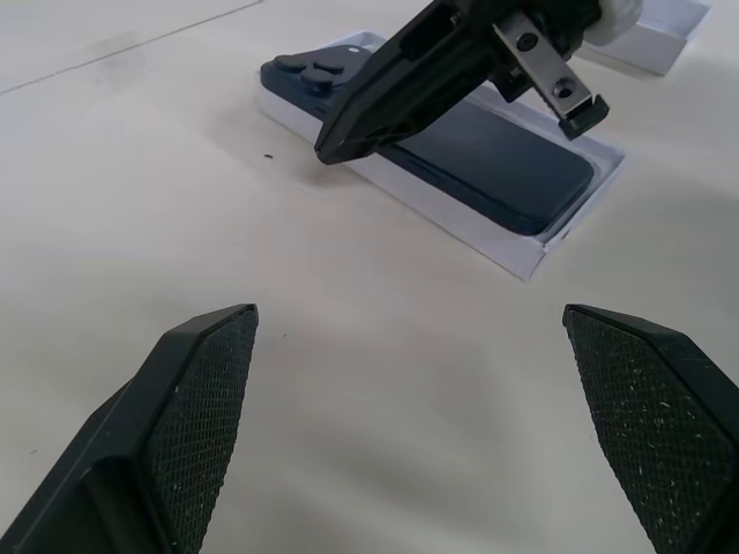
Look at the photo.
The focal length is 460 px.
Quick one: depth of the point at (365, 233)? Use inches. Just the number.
7.4

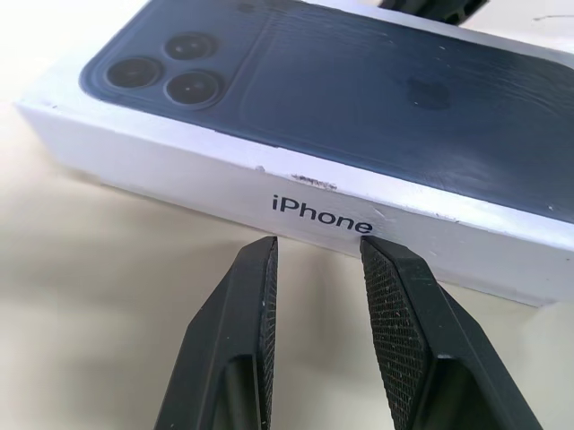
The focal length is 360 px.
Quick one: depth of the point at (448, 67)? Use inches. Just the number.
4.5

